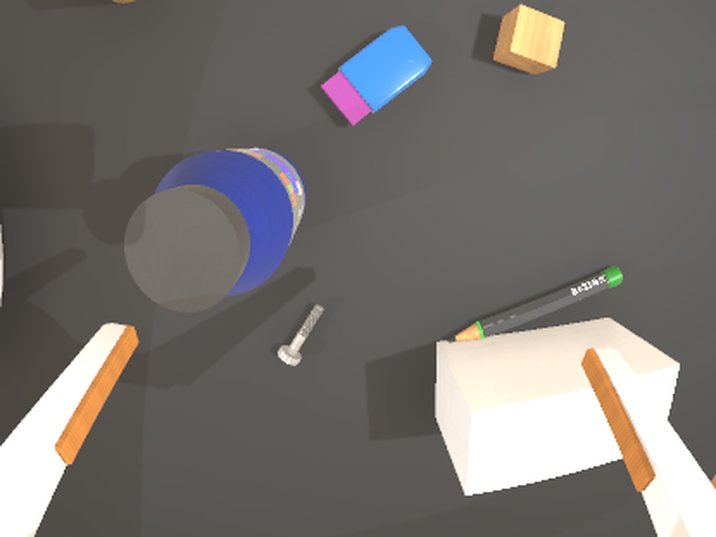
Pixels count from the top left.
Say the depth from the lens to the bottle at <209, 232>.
Approximately 10.4 centimetres

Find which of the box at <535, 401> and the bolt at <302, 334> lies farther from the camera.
The bolt

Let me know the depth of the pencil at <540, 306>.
Approximately 23.3 centimetres

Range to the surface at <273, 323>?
Approximately 23.8 centimetres

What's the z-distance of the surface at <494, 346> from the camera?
Approximately 23.2 centimetres

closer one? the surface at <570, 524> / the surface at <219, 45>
The surface at <219, 45>

